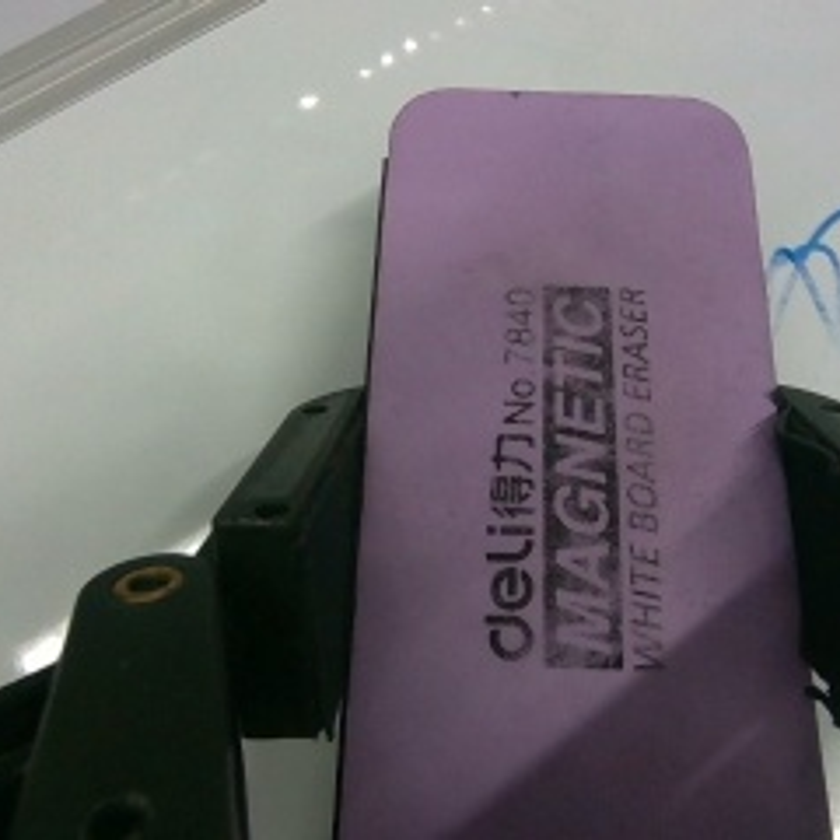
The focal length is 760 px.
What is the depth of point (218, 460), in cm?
12.0
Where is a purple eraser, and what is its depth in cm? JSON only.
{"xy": [579, 673], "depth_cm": 7.6}
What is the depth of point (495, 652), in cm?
7.7
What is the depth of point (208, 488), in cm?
11.9
